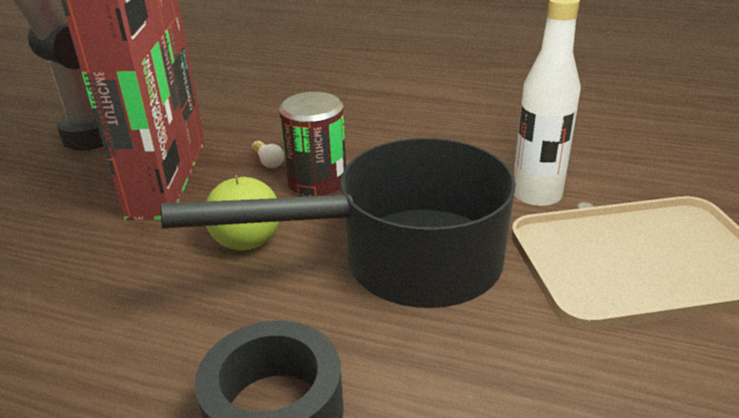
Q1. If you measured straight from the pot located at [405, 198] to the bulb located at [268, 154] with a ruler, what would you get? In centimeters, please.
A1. 19.9 centimeters

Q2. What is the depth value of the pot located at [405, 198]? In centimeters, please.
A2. 74.1 centimeters

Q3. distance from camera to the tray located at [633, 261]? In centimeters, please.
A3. 66.6 centimeters

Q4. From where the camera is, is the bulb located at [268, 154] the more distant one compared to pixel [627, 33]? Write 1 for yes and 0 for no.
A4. 0

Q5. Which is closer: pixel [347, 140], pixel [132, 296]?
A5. pixel [132, 296]

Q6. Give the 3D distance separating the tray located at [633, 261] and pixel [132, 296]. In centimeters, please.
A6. 50.9 centimeters

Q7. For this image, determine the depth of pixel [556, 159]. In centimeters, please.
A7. 72.7 centimeters

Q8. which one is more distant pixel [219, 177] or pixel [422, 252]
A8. pixel [219, 177]

